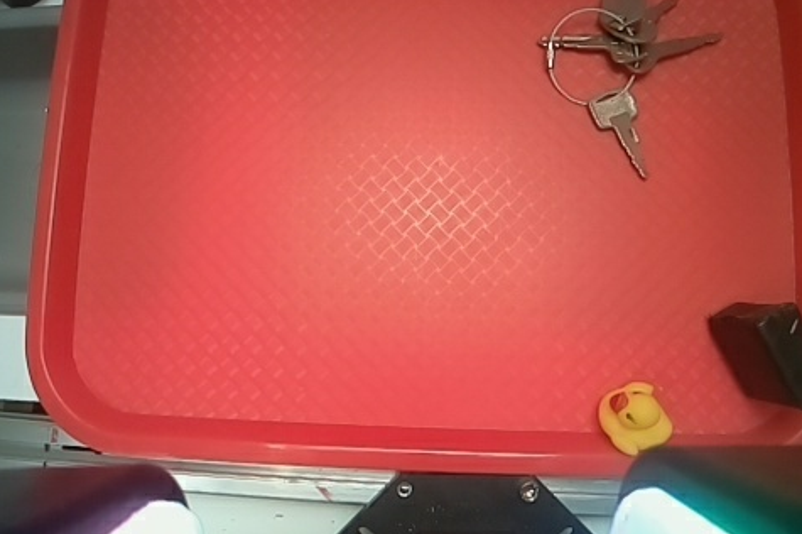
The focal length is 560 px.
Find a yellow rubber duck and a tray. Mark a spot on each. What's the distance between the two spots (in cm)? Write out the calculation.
Yellow rubber duck: pixel (634, 416), depth ≈ 26.8 cm
Tray: pixel (54, 171), depth ≈ 28.5 cm
Offset in the image plane ≈ 32.1 cm
Depth offset = 28.5 - 26.8 = 1.7 cm
Distance = sqrt(offset in the image plane^2 + depth offset^2) = sqrt(32.1^2 + 1.7^2) = 32.1 cm
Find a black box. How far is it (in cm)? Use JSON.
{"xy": [770, 350], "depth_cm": 24.0}
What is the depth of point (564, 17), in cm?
29.4
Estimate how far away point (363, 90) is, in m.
0.298
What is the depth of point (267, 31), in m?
0.301
